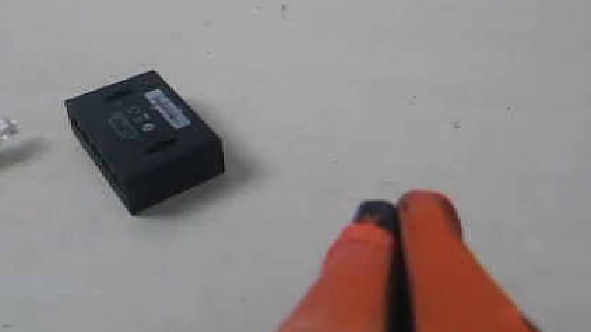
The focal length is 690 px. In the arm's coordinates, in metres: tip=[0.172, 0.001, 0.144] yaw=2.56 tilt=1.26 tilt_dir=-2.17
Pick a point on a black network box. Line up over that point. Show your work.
Black network box: at (144, 140)
Spot straight below the gripper: below the image
Offset right in the image ≈ -0.117 m
Offset up in the image ≈ 0.190 m
Image right, in the arm's axes = (cos(yaw), sin(yaw)) = (cos(2.56), sin(2.56)) = (-0.836, 0.549)
Image up, in the arm's axes = (-sin(yaw), cos(yaw)) = (-0.549, -0.836)
Move = offset right · image right + offset up · image up = -0.117 · (-0.836, 0.549) + 0.190 · (-0.549, -0.836) = (-0.006, -0.223) m
New position = tip + move = (0.172, 0.001) + (-0.006, -0.223) = (0.166, -0.222) m
Length of the move = √((-0.006)² + (-0.223)²) = 0.223 m
Lined up to begin with (within 0.02 m)? 0.223 ≥ 0.02, so no
